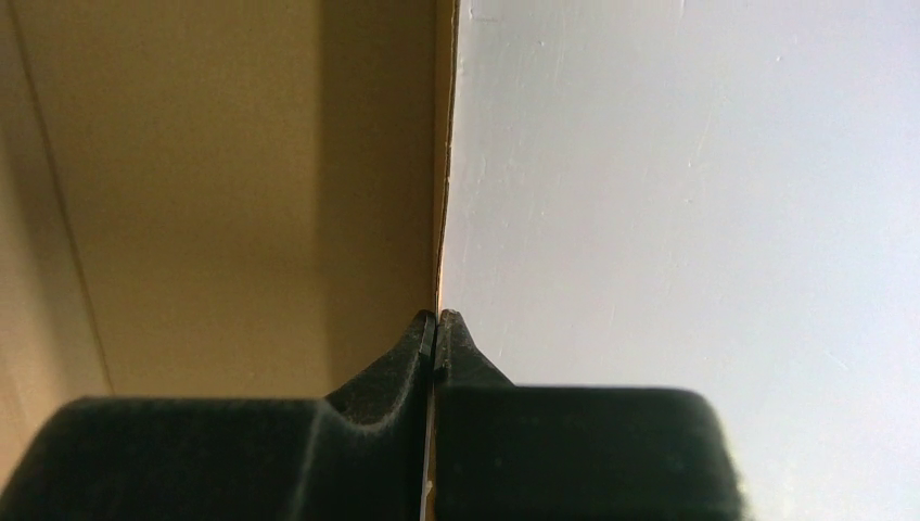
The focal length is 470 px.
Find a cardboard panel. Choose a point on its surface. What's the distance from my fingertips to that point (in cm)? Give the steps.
Where the fingertips would meet: pixel (436, 321), depth ~ 14.9 cm
Cardboard panel: pixel (217, 195), depth ~ 16.9 cm
Forward = object depth - fingertip depth = 16.9 - 14.9 = 2.0 cm
Right of the fingertips ~ -8.0 cm
Down from the fingertips ~ -4.3 cm
Straight-line distance = sqrt(forward**2 + right**2 + down**2) = sqrt(2.0**2 + (-8.0)**2 + (-4.3)**2) = 9.3 cm
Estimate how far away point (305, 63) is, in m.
0.16
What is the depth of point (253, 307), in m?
0.17
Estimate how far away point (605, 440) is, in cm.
3.1
